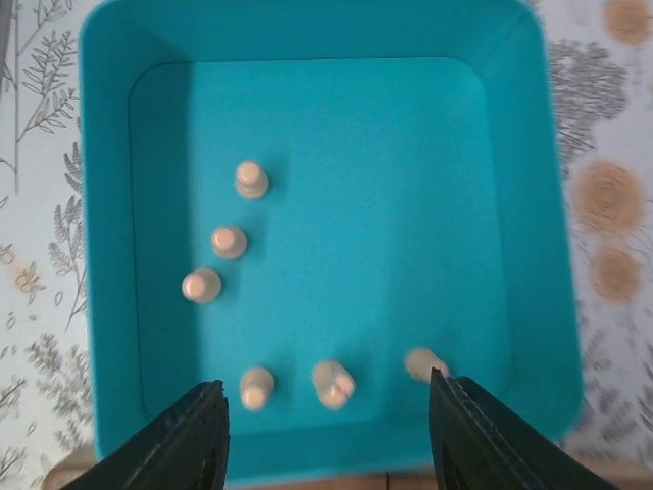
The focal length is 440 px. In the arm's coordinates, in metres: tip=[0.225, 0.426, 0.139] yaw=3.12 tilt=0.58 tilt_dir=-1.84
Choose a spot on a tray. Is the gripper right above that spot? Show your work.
Tray: at (323, 31)
Going straight down, the gripper lands at: (303, 348)
Offset right in the picture ~ 0.008 m
Offset up in the picture ~ 0.143 m
Picture right, in the arm's axes = (cos(yaw), sin(yaw)) = (cos(3.12), sin(3.12)) = (-1.000, 0.022)
Picture up, in the arm's axes = (-sin(yaw), cos(yaw)) = (-0.022, -1.000)
Move = offset right * picture right + offset up * picture up = 0.008 * (-1.000, 0.022) + 0.143 * (-0.022, -1.000) = (-0.011, -0.143) m
Target = tip + move = (0.225, 0.426) + (-0.011, -0.143) = (0.214, 0.283) m
Distance to move = sqrt((-0.011)**2 + (-0.143)**2) = 0.143 m
Lined up (within 0.02 m)? 0.143 >= 0.02, so no
